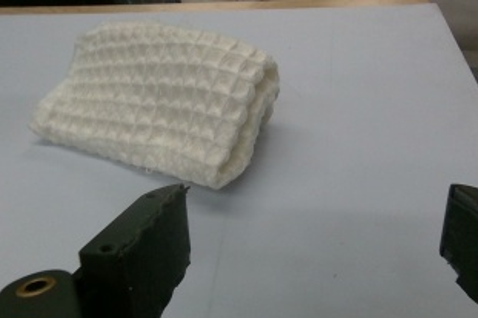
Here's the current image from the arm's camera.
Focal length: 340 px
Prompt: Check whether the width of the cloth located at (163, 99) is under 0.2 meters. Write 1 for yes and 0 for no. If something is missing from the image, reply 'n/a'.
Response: 1

